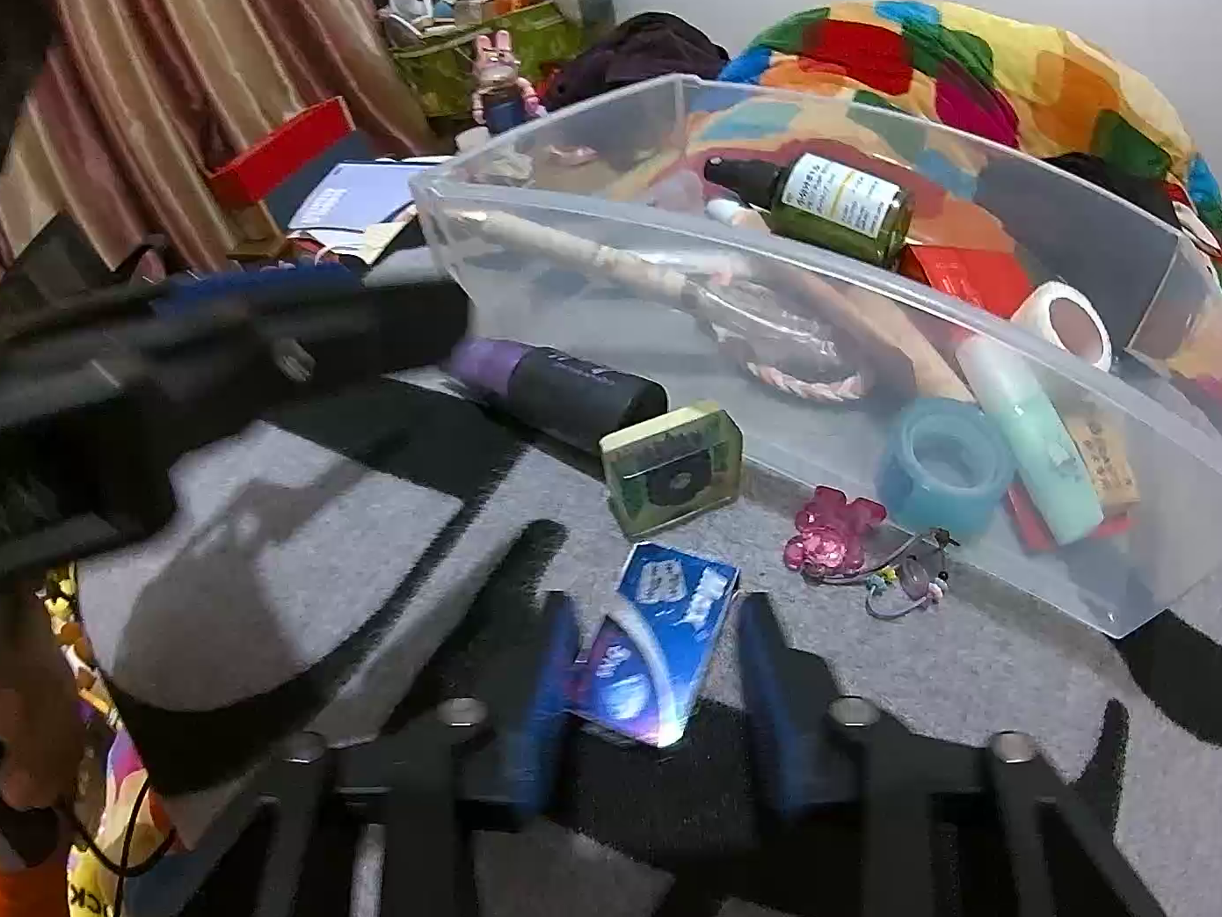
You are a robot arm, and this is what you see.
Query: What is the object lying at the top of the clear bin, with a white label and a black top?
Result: A spray or pump bottle
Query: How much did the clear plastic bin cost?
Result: Can't tell from the photo
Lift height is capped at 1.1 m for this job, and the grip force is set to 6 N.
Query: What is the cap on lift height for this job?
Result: 1.1 m
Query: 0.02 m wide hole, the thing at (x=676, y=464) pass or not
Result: no
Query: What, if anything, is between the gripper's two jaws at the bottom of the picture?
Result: A small blue packet
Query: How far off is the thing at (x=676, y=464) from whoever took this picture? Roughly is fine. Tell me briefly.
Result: 0.14 m or so.
